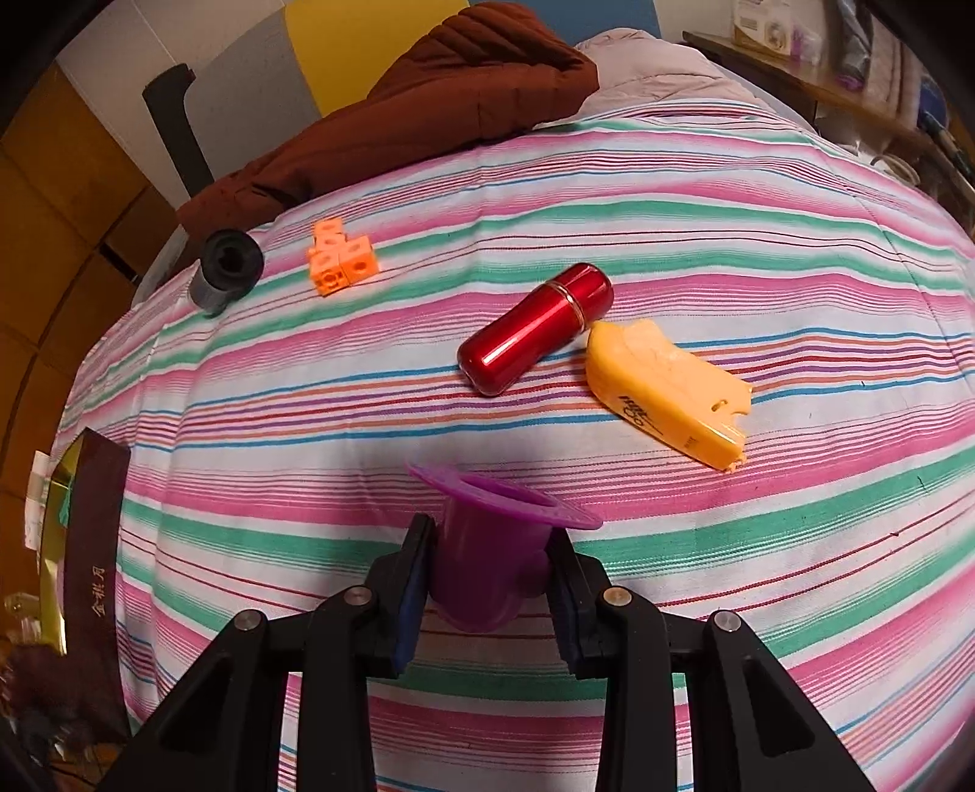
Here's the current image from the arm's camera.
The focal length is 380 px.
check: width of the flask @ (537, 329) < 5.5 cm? Yes.
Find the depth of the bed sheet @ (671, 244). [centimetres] Roughly 17 cm from the viewpoint.
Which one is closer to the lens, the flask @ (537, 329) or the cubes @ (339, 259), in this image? I'd say the flask.
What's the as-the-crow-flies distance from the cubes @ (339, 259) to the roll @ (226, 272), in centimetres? Roughly 12 cm in a straight line.
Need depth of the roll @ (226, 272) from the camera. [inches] Around 9 in.
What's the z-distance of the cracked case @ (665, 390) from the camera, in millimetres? Depth: 114 mm.
